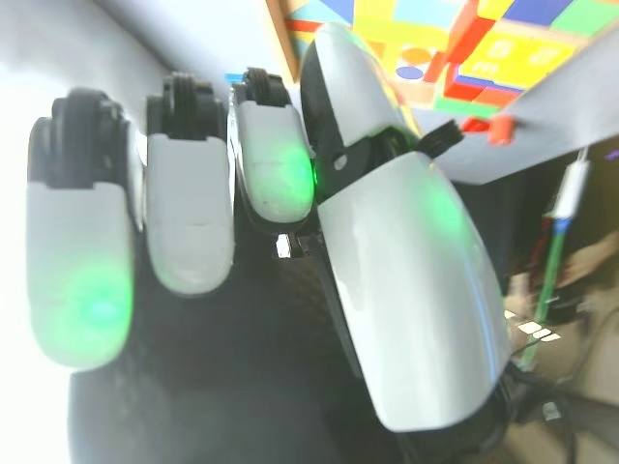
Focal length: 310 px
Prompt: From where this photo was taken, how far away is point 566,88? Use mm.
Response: about 291mm

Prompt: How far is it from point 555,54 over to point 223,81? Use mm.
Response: about 367mm

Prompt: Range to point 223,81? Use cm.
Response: about 40.8cm

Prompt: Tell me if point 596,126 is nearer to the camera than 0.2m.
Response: no

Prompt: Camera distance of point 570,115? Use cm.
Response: about 34.0cm

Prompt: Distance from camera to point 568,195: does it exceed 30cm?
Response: yes

